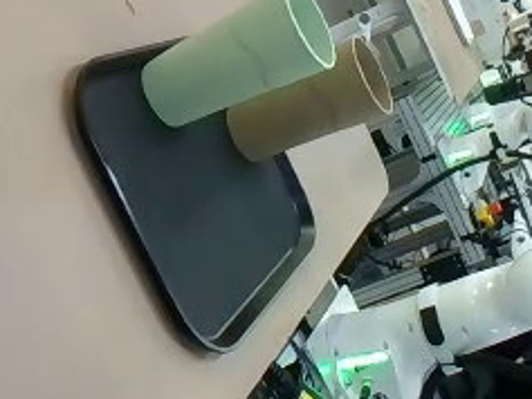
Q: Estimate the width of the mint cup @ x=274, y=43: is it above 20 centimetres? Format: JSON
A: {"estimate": false}
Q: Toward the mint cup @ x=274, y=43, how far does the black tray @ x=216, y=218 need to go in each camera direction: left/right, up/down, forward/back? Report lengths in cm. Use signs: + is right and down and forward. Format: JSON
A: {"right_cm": 5.9, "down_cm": -14.6, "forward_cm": -9.2}
